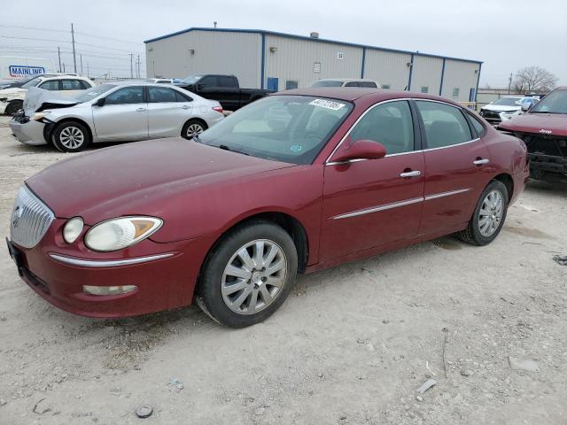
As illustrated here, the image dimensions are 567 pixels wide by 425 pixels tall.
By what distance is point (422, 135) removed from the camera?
4027 mm

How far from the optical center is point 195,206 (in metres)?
2.71

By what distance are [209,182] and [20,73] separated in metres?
28.9

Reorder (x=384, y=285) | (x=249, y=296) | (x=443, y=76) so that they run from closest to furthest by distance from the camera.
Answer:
(x=249, y=296) → (x=384, y=285) → (x=443, y=76)

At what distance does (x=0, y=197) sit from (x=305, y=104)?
172 inches

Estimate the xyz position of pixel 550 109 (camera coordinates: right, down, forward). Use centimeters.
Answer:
(465, -180, 811)

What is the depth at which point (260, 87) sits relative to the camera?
2750 cm

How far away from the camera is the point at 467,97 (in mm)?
43250

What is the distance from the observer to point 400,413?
2.41 meters

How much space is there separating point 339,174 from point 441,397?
1590mm

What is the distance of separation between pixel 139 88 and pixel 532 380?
31.2ft

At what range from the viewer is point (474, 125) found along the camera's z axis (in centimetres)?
470

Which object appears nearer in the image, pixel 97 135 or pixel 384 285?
pixel 384 285

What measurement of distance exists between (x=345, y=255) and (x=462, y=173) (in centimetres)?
155

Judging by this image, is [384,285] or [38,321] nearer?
[38,321]

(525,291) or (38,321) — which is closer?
(38,321)

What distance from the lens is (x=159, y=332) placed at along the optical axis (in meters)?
3.03

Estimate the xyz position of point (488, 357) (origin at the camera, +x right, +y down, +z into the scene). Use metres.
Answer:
(1.29, 0.91, 2.93)

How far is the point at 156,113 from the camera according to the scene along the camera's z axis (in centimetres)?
1020

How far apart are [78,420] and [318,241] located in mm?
1828

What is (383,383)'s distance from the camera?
264cm

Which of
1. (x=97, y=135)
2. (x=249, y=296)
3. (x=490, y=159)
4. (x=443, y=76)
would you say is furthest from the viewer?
(x=443, y=76)

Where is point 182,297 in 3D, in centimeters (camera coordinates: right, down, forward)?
(-61, 51, 279)
